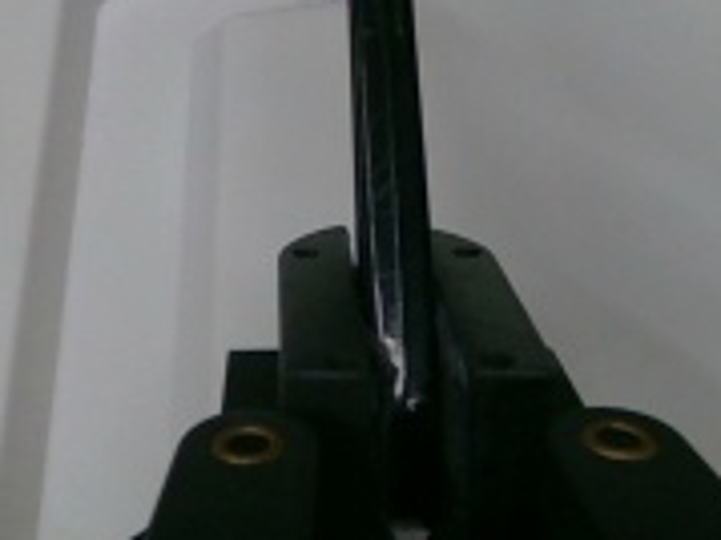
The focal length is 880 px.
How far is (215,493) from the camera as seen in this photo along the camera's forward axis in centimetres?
6.5

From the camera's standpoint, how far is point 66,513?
0.17m

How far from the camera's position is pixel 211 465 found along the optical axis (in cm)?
6.8

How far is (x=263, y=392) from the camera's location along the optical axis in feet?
0.29

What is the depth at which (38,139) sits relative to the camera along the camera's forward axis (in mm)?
197

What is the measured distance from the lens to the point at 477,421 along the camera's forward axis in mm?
74

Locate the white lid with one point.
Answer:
(658, 159)

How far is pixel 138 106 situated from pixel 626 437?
15.9cm

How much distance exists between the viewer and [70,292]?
0.622 ft

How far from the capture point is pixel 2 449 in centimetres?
17.2

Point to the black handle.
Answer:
(376,14)

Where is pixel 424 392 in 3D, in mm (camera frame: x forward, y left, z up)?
(84, -6, -12)

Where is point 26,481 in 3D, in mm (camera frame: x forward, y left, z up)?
(173, 67, -42)
